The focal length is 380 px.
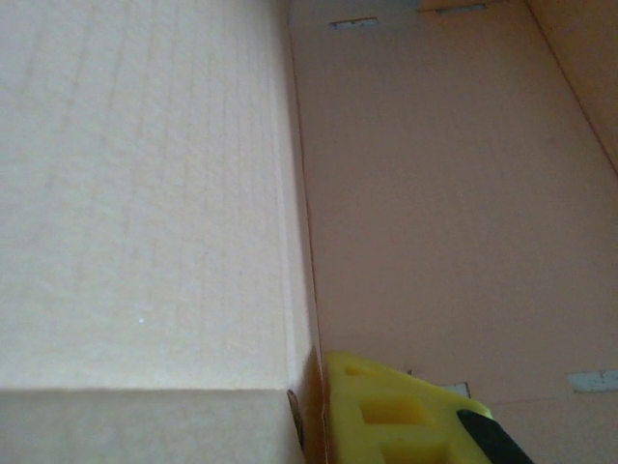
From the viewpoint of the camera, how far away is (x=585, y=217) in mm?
114

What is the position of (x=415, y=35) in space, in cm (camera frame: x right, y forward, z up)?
(4.3, 14.9, 7.8)

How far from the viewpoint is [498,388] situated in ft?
0.318

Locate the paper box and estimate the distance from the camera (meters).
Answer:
[454,193], 0.121 meters

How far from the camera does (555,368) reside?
0.098 meters

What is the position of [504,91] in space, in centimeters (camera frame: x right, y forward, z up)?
(7.2, 13.7, 5.1)

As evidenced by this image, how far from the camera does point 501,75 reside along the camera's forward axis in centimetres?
14.0

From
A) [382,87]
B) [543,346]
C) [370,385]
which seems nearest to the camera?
[370,385]

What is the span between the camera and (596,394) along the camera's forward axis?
0.094 metres

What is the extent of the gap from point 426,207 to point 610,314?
5.7cm

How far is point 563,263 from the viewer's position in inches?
4.30

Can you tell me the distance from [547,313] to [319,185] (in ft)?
0.251

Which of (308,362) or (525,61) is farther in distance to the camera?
(525,61)

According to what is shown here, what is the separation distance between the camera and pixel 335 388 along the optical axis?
0.070 m

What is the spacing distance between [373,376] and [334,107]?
0.316 ft

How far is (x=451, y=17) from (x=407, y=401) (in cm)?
14.8

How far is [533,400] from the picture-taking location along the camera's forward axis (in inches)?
3.74

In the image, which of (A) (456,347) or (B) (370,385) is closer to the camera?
(B) (370,385)
